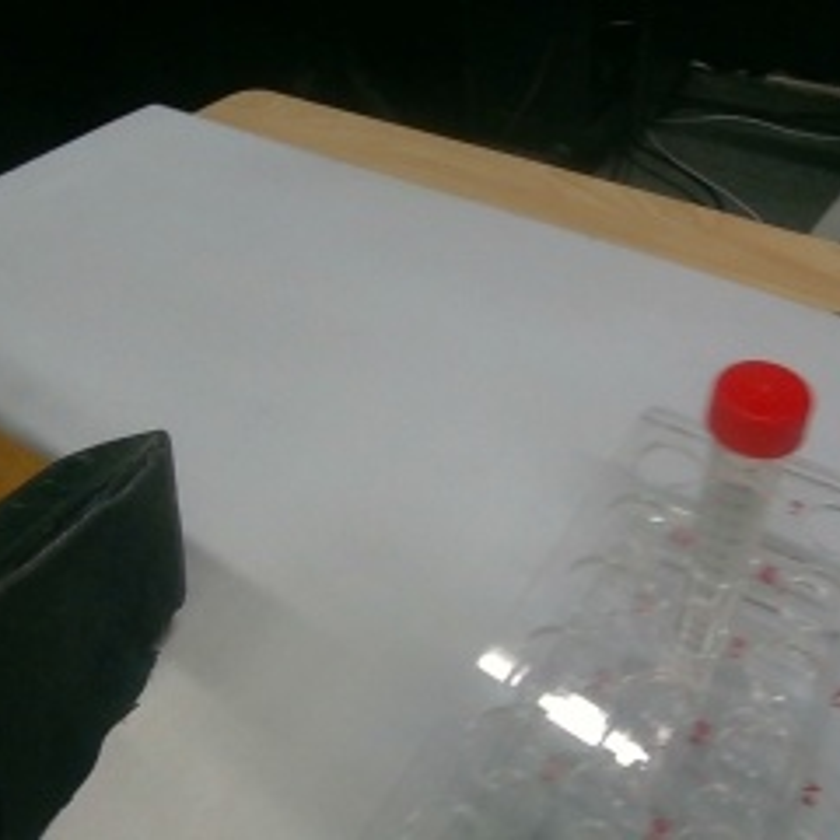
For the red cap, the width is 1.9 centimeters.
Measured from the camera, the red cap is 15.9 centimeters away.
